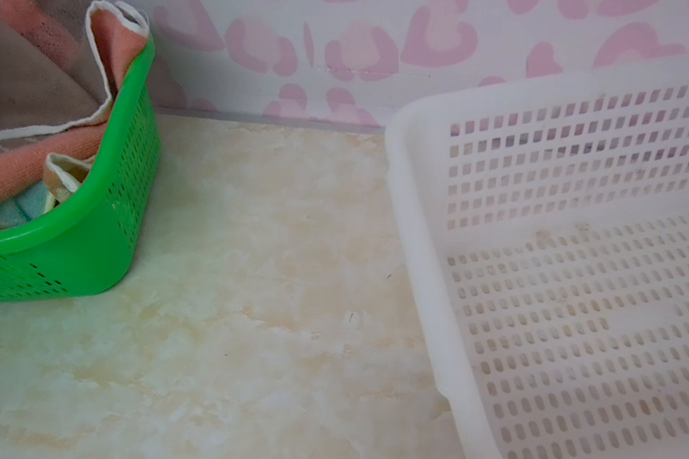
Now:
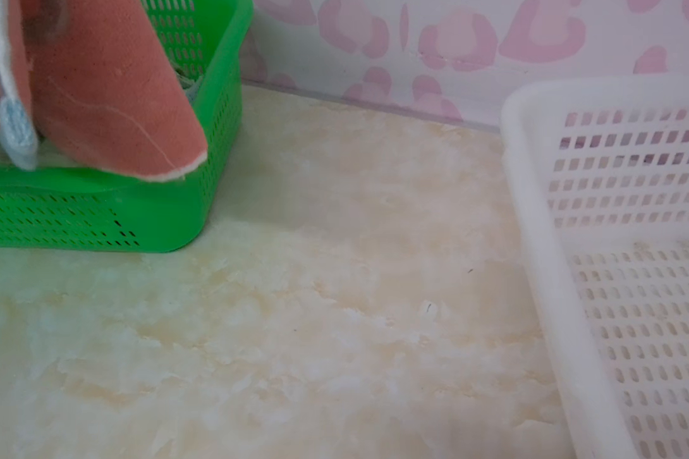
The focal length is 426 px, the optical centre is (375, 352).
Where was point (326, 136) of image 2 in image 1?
[246, 158]
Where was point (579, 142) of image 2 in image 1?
[467, 149]
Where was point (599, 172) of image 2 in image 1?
[491, 173]
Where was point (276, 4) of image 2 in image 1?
[183, 33]
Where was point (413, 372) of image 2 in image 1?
[339, 381]
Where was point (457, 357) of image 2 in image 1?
[378, 361]
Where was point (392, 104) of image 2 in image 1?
[311, 117]
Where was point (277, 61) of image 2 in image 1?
[194, 87]
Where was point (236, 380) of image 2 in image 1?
[173, 410]
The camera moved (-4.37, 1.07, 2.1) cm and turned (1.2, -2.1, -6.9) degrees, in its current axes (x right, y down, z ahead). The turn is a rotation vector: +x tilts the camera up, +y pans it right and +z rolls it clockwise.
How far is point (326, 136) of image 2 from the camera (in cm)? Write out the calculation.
Same point in image 1: (246, 158)
Lens distortion: small, but non-square pixels can throw off triangulation
Estimated depth ≈ 42.0 cm
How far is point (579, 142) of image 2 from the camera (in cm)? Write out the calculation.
Same point in image 1: (467, 149)
Lens distortion: small, but non-square pixels can throw off triangulation
Estimated depth ≈ 29.0 cm
